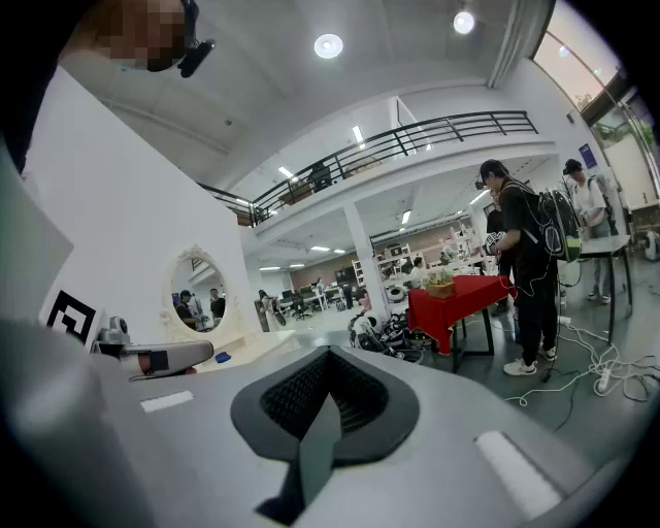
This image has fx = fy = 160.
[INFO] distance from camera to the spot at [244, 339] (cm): 107
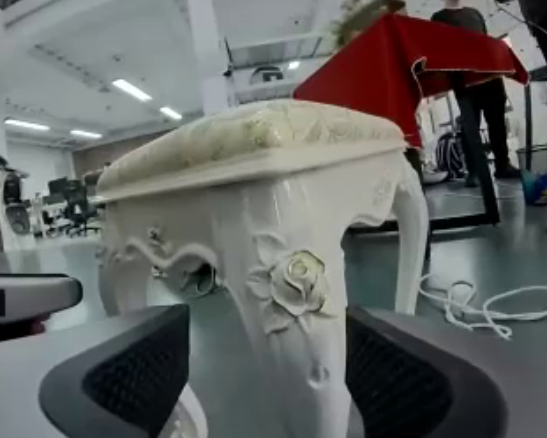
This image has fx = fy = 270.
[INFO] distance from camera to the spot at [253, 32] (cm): 324
